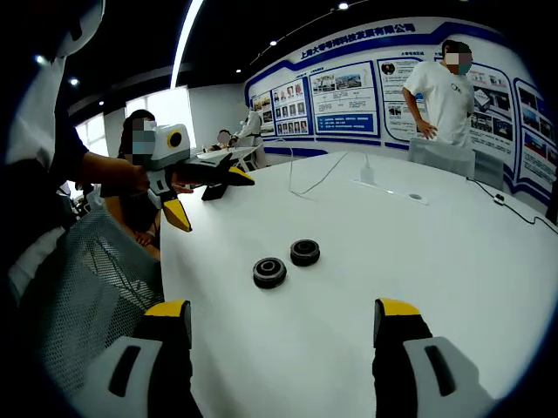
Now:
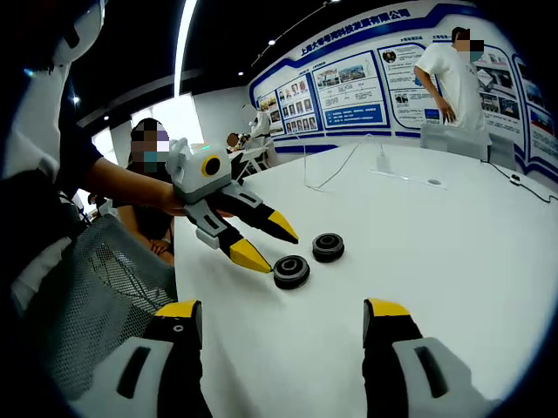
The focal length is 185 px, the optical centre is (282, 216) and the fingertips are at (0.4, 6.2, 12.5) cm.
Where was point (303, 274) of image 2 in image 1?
[280, 276]
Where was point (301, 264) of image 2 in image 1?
[278, 266]
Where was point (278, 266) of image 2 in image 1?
[257, 267]
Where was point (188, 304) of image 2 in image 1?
[177, 303]
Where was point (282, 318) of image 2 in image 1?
[261, 317]
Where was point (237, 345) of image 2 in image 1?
[218, 339]
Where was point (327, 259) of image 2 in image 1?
[303, 263]
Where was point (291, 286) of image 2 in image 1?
[269, 285]
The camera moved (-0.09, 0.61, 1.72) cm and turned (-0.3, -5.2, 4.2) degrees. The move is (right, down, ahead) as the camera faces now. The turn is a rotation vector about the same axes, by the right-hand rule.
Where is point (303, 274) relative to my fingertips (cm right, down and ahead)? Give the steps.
In image 1: (280, 276)
Lens distortion: small
Without the rotation = (280, 276) rotated by (0.3, 5.2, -4.2) degrees = (301, 275)
Disparity in x = 301 − 303 = -2 px, too small to triangulate
Estimated depth ≈ 19.7 cm
Right of the camera ≈ 2.4 cm
Down from the camera ≈ 6.5 cm
From the fingertips = (right, down, depth) − fingertips = (2.4, 6.5, 19.7) − (0.4, 6.2, 12.5) = (2.0, 0.3, 7.2) cm
Between the fingers? no
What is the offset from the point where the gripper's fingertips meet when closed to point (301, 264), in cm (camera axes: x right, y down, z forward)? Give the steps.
In image 1: (278, 266)
Lens distortion: small
Without the rotation = (278, 266) rotated by (0.3, 5.2, -4.2) degrees = (298, 265)
Disparity in x = 298 − 301 = -3 px, too small to triangulate
Estimated depth ≈ 20.9 cm
Right of the camera ≈ 2.1 cm
Down from the camera ≈ 5.6 cm
From the fingertips = (right, down, depth) − fingertips = (2.1, 5.6, 20.9) − (0.4, 6.2, 12.5) = (1.7, -0.6, 8.4) cm
Between the fingers? no
